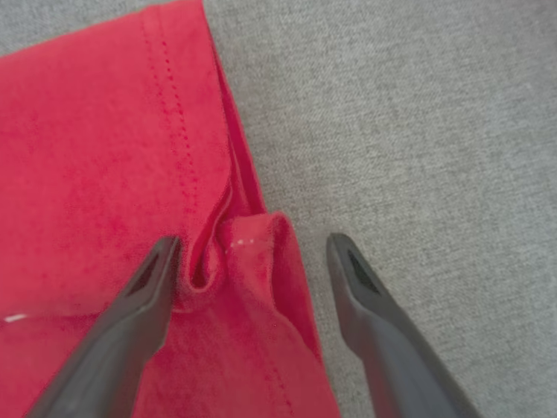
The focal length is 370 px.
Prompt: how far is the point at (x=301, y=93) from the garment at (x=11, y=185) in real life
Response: Estimated: 9.2 centimeters.

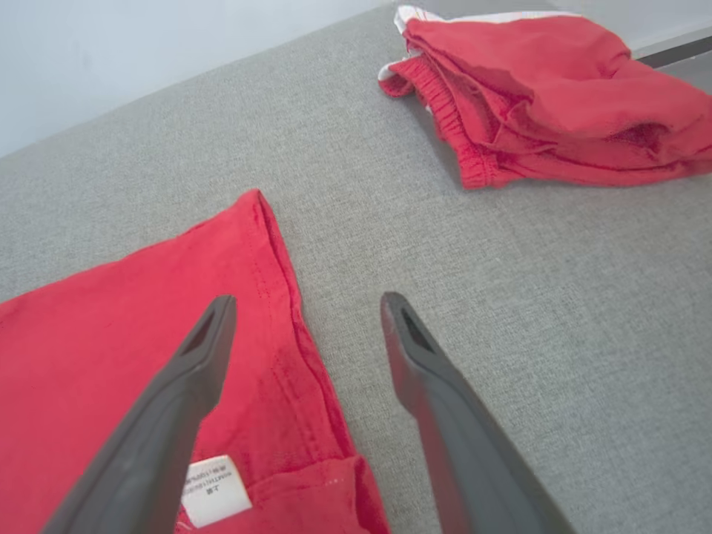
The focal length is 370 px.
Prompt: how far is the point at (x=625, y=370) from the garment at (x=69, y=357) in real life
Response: Estimated: 29.5 centimeters.

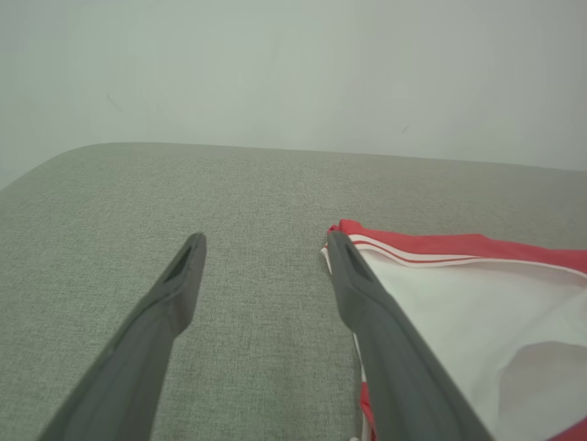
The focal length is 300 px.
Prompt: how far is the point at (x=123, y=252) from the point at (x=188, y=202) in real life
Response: Estimated: 8.2 centimeters.

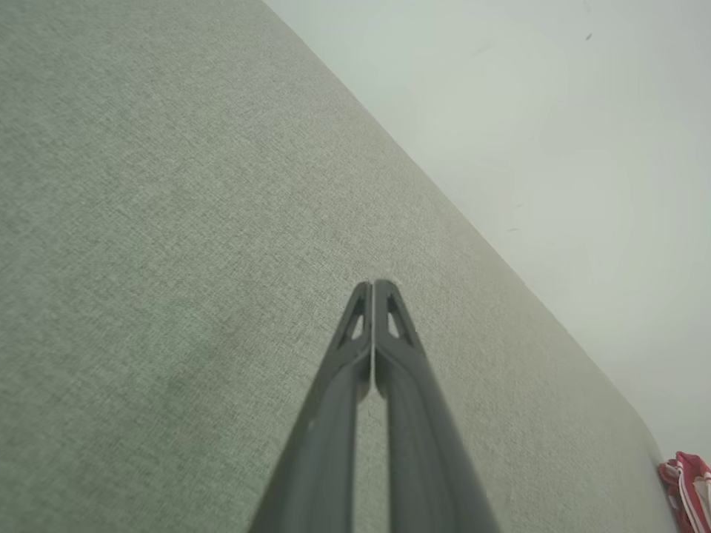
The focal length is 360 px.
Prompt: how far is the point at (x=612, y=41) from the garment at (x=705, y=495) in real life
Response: Estimated: 62.1 centimeters.

